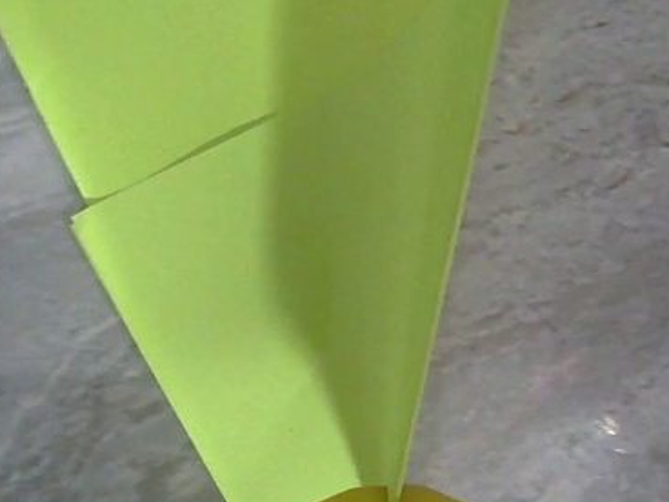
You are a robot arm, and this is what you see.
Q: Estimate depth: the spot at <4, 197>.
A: 9.4 cm
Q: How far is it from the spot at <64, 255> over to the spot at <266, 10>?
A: 4.4 cm
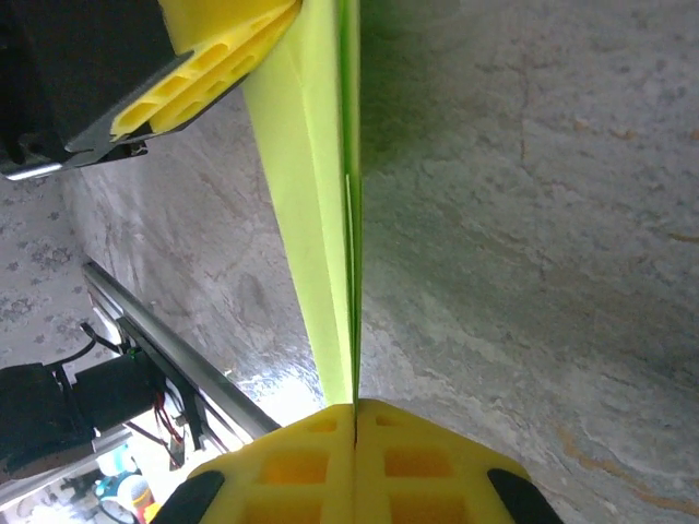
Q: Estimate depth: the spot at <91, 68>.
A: 9.4 cm
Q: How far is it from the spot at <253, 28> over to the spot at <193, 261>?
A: 17.9 cm
